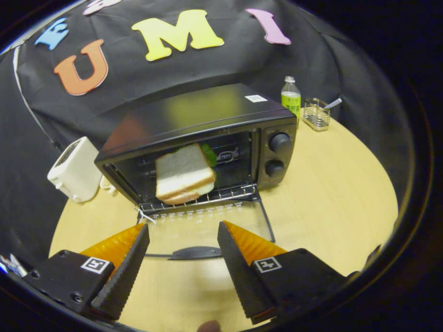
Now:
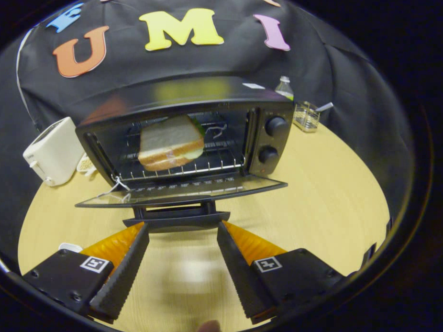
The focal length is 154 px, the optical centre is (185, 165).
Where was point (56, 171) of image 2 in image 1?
[81, 189]
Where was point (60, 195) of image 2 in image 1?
[87, 210]
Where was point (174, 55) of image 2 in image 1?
[177, 62]
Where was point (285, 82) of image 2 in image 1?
[290, 82]
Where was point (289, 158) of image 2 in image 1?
[300, 162]
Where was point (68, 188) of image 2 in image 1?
[94, 204]
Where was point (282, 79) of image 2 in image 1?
[287, 80]
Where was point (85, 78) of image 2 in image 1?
[93, 94]
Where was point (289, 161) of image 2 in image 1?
[300, 166]
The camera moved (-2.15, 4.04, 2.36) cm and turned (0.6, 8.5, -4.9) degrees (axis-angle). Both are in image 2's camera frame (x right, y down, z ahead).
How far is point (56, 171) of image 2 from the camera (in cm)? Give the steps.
Match in image 1: (81, 189)
Lens distortion: too large to triangulate
Depth by eye ≈ 32.7 cm
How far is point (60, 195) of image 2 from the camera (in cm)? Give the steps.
Match in image 1: (87, 210)
Lens distortion: too large to triangulate
Depth by eye ≈ 33.0 cm
